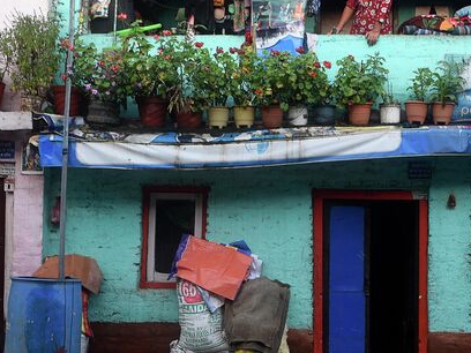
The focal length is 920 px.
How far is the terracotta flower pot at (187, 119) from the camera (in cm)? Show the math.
Endpoints: (175, 119), (202, 119)
Real size: about 31.3 cm
Size in pixels = 202 - 175 = 27 px
Distance = focal length * real size / size in pixels = 920 * 31.3 / 27 = 1066.5 cm
